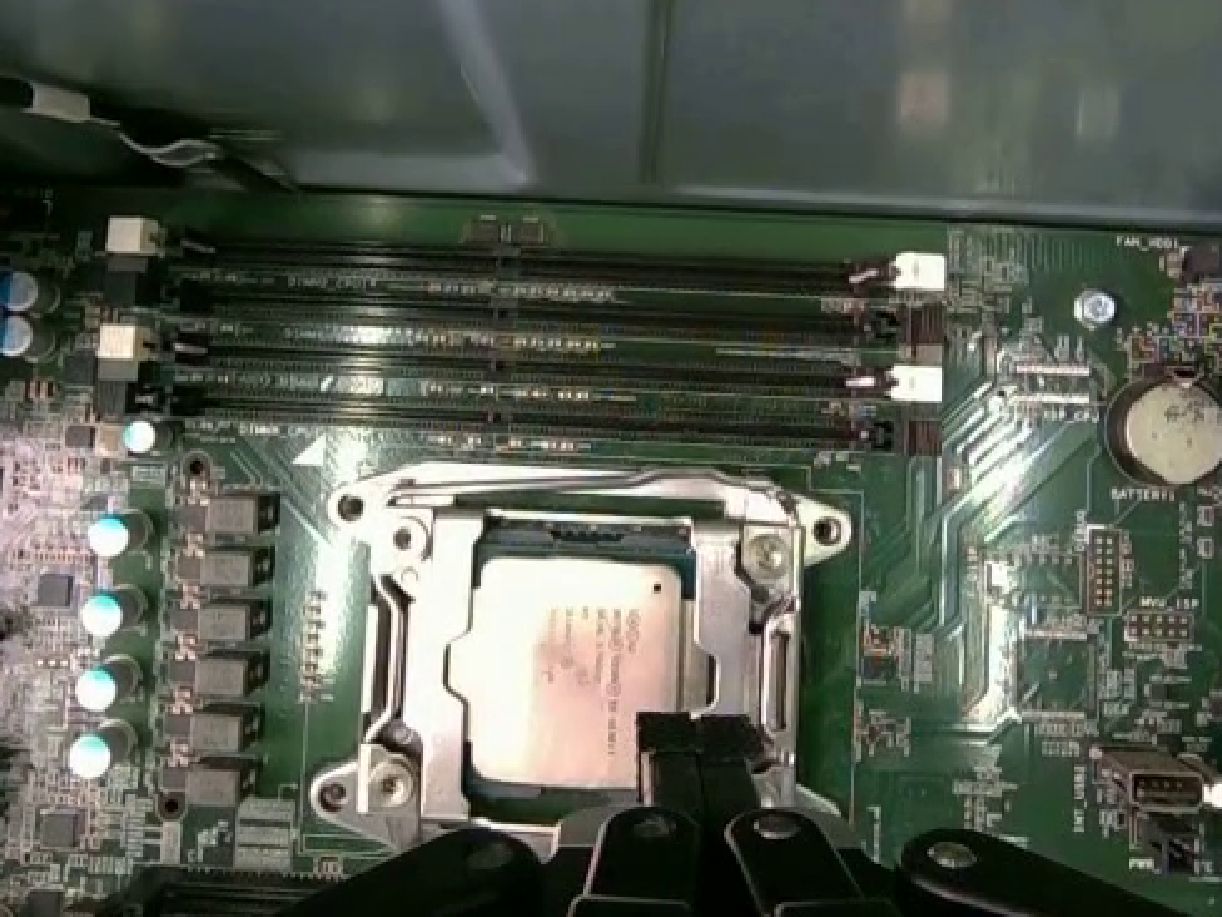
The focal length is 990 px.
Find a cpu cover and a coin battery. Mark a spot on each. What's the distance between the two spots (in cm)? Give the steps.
Cpu cover: at (574, 534), depth ≈ 19.3 cm
Coin battery: at (1168, 432), depth ≈ 19.0 cm
Difference across the image ≈ 11.6 cm
Depth difference = 19.3 - 19.0 = 0.3 cm
Straight-line distance = sqrt(difference across the image^2 + depth difference^2) = sqrt(11.6^2 + 0.3^2) = 11.6 cm
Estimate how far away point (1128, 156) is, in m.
0.158
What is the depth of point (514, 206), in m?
0.202
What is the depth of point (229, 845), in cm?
19.2
